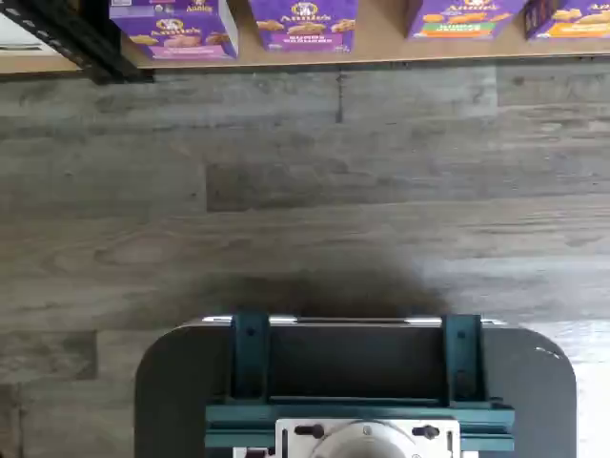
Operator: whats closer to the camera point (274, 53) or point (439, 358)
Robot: point (439, 358)
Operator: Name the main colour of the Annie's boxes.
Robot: Purple
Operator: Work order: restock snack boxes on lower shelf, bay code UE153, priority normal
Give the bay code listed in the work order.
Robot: UE153
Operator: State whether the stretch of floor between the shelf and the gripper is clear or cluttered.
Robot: That stretch of floor is clear, with no items lying on it.
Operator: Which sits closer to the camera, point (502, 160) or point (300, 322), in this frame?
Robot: point (300, 322)
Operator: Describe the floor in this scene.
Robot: The floor is covered in greyish-brown wood-look planks.
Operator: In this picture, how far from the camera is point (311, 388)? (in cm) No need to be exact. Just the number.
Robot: 65
